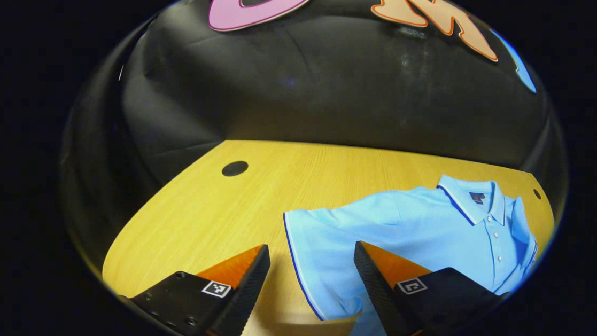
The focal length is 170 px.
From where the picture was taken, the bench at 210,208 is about 21.0 centimeters away.
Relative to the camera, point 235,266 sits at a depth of 9.8 centimeters.
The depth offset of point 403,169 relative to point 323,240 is 10.2 centimeters.
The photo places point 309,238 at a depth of 15.4 centimeters.
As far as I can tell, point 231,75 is 29.3 centimeters from the camera.
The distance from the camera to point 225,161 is 32.7 centimeters.
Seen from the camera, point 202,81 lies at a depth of 30.7 centimeters.
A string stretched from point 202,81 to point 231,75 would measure 8.4 centimeters.
